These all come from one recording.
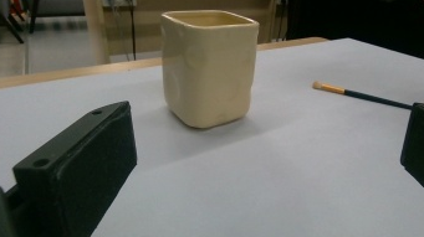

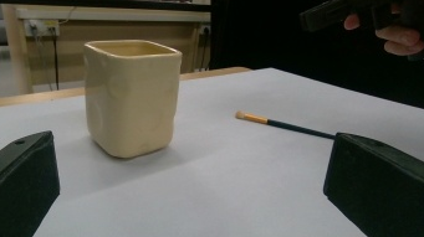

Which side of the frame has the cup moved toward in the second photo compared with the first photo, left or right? Left
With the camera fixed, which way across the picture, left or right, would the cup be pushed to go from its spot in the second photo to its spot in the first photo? Right
